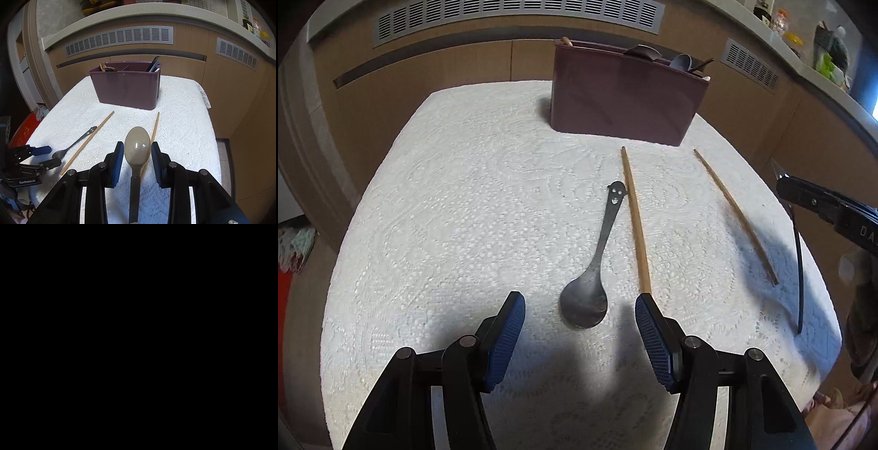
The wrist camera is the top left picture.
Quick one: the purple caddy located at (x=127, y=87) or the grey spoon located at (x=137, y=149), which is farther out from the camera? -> purple caddy
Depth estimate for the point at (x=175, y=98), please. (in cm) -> 30.8
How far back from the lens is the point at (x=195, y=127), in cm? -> 22.2
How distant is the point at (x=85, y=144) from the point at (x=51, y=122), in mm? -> 192
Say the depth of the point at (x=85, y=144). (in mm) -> 209
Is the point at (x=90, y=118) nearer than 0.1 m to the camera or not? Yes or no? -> no
